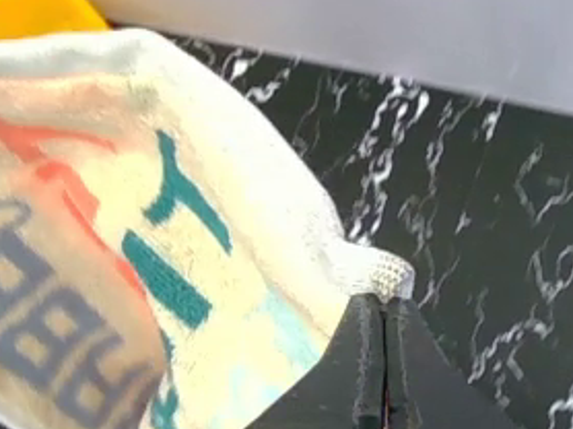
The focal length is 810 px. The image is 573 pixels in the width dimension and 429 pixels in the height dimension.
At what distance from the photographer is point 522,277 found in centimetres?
59.2

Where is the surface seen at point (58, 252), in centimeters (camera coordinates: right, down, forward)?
(-6.7, 1.1, 25.0)

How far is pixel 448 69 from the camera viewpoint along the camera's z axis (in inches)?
27.11

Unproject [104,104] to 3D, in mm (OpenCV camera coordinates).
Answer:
(-48, -30, 225)

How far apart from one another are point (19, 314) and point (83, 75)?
7.7 centimetres

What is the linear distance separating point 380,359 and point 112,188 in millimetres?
142

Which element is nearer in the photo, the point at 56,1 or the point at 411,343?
the point at 411,343

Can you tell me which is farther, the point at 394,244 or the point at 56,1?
the point at 56,1

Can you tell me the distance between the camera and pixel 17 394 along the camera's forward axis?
9.72 inches

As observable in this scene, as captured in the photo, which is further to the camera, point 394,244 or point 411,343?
point 394,244

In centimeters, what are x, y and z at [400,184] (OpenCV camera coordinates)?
(9.5, -2.5, 65.9)

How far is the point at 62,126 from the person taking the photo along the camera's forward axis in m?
0.23

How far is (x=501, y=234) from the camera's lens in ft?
2.02

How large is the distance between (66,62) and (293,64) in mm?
550

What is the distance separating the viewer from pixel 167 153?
22.2 centimetres

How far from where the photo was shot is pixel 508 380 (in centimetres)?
55.2

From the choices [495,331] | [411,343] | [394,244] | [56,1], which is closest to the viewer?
[411,343]

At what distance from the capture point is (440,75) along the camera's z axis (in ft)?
2.29

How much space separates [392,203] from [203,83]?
0.46m

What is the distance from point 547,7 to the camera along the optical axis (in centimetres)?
58.6

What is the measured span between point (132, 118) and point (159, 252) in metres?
0.04

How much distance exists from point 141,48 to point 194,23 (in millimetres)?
592

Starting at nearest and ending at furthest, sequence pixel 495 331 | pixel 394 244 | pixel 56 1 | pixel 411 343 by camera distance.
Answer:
pixel 411 343
pixel 495 331
pixel 394 244
pixel 56 1
